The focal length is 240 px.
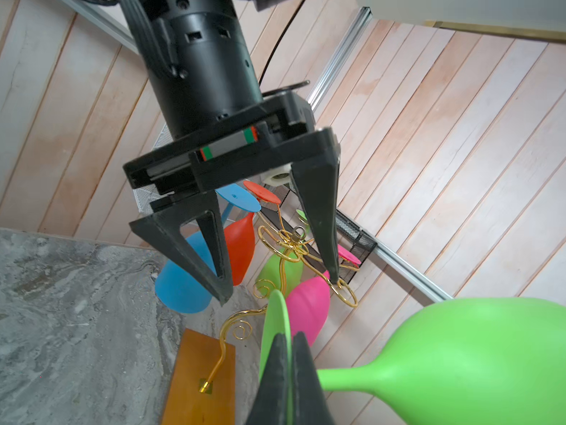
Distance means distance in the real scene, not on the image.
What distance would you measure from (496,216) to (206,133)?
639 mm

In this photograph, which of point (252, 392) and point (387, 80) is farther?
point (387, 80)

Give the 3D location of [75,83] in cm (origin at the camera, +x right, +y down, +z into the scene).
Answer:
(-42.3, -24.9, 49.8)

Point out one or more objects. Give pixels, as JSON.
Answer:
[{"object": "orange glass", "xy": [239, 254]}, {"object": "hanging green glass", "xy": [273, 274]}, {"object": "blue glass", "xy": [180, 292]}, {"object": "pink glass", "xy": [307, 314]}]

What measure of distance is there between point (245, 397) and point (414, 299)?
423 mm

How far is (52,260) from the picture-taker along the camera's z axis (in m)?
0.496

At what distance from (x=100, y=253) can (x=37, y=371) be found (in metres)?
0.284

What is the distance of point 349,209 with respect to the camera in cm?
71.2

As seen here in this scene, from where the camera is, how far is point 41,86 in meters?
0.471

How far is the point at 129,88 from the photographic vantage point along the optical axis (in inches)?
21.77

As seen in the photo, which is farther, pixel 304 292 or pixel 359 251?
pixel 359 251

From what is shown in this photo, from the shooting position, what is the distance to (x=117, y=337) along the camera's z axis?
0.444 metres

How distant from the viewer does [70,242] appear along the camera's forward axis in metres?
0.561

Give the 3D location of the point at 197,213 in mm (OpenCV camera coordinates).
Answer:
(-57, 0, 163)

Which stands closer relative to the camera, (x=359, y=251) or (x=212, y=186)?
(x=212, y=186)

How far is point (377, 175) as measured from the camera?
2.244 feet

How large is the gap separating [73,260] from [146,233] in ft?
1.788

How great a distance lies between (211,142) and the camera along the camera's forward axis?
113mm
